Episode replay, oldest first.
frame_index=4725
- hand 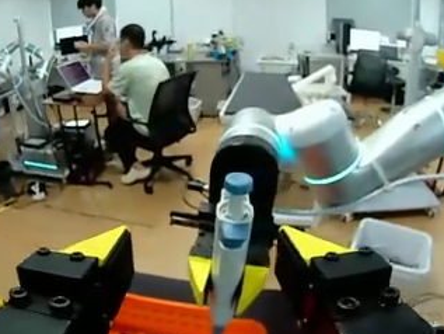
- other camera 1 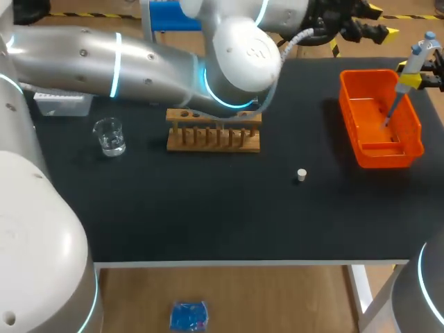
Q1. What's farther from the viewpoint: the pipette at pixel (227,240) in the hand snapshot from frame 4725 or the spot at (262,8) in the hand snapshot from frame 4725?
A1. The spot at (262,8) in the hand snapshot from frame 4725

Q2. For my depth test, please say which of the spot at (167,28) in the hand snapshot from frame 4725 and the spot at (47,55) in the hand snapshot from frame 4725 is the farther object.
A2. The spot at (167,28) in the hand snapshot from frame 4725

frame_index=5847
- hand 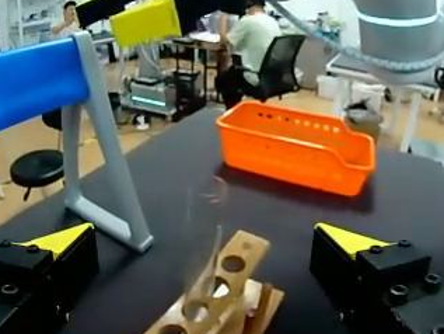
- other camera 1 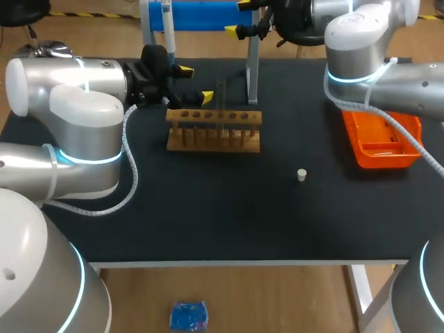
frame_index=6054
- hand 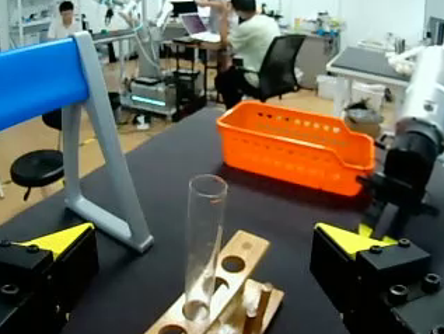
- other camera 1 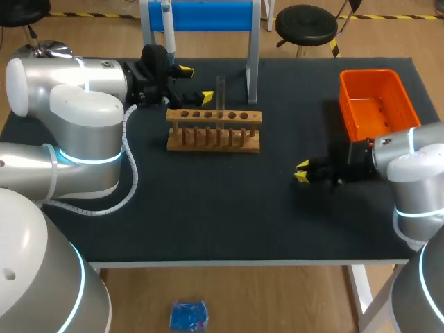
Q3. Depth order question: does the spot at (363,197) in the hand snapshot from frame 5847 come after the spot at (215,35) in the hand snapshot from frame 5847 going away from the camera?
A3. No

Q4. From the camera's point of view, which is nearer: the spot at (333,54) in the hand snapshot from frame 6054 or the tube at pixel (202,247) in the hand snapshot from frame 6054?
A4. The tube at pixel (202,247) in the hand snapshot from frame 6054

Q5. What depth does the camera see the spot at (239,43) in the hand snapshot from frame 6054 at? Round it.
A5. 2.2 m

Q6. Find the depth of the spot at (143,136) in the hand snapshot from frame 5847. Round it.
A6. 2.4 m

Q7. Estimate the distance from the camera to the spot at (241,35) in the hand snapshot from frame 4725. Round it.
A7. 4.6 m

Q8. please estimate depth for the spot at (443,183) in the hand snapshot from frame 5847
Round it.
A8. 0.5 m

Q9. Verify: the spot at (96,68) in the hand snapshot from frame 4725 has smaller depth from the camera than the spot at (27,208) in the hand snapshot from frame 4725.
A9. No

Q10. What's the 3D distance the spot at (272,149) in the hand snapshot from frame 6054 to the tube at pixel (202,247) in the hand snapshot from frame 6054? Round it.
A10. 0.4 m

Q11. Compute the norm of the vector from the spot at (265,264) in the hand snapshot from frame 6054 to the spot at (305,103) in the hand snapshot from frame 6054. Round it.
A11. 3.3 m

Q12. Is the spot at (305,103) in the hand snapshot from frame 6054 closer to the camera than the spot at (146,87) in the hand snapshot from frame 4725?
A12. No

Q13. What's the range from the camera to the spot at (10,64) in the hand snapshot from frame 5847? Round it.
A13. 0.2 m

